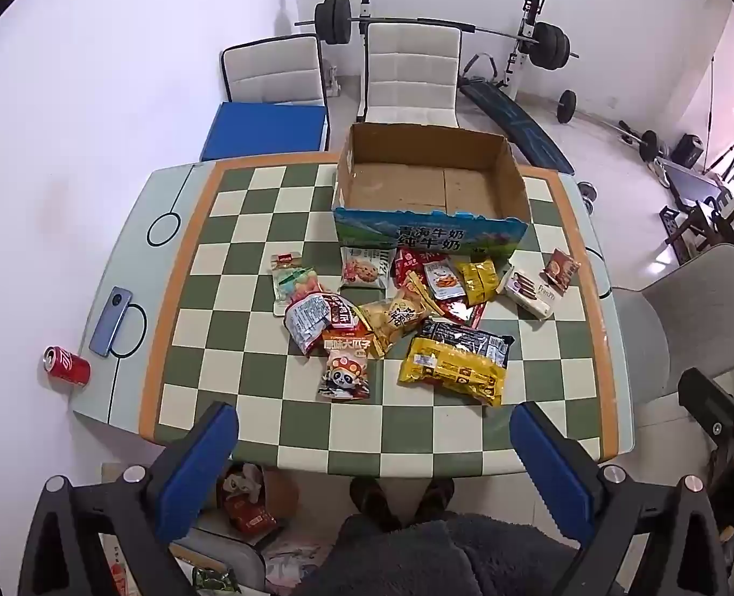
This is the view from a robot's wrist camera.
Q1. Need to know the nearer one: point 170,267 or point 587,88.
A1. point 170,267

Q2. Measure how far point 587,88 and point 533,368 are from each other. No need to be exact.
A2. 277 cm

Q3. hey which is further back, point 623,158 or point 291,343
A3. point 623,158

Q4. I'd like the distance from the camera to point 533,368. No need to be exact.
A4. 52 cm

